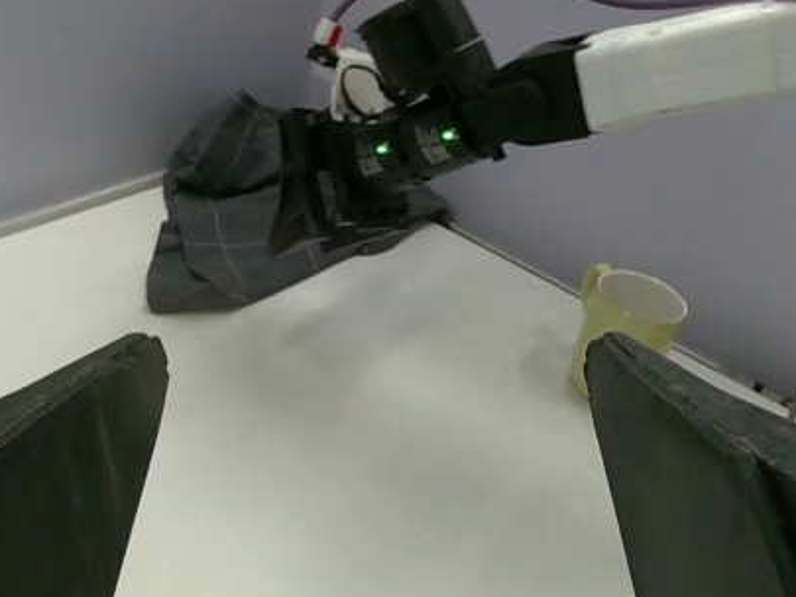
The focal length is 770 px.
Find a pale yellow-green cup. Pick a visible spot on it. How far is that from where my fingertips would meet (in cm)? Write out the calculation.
Where the fingertips would meet: pixel (374, 340), depth ≈ 14.9 cm
Pale yellow-green cup: pixel (637, 305), depth ≈ 72.6 cm
Forward = object depth − fingertip depth = 72.6 − 14.9 = 57.7 cm
Right of the fingertips ≈ 22.6 cm
Down from the fingertips ≈ 3.0 cm
Total distance = √(forward² + right² + down²) = √(57.7² + 22.6² + 3.0²) = 62.0 cm
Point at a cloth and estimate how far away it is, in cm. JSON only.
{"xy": [213, 264], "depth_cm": 75.3}
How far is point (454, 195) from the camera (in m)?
1.002
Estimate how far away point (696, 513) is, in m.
0.096
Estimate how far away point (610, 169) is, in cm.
87.2
